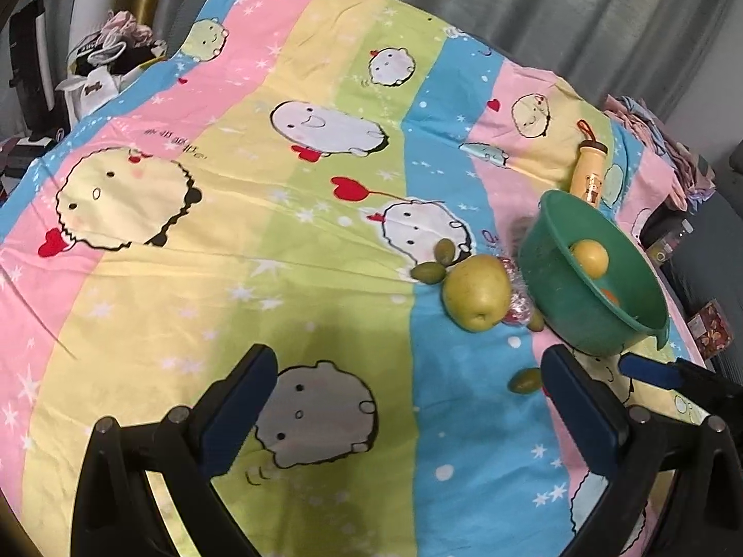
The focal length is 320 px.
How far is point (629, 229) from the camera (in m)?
0.71
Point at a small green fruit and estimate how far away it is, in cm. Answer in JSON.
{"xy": [430, 272], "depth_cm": 26.2}
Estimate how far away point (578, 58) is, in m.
0.87
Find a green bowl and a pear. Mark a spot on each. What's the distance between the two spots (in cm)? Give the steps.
Green bowl: at (598, 328), depth ≈ 24.0 cm
Pear: at (476, 295), depth ≈ 22.3 cm
Offset in the image plane ≈ 12.4 cm
Depth offset = 24.0 - 22.3 = 1.7 cm
Distance = sqrt(offset in the image plane^2 + depth offset^2) = sqrt(12.4^2 + 1.7^2) = 12.5 cm
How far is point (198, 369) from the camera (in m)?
0.14
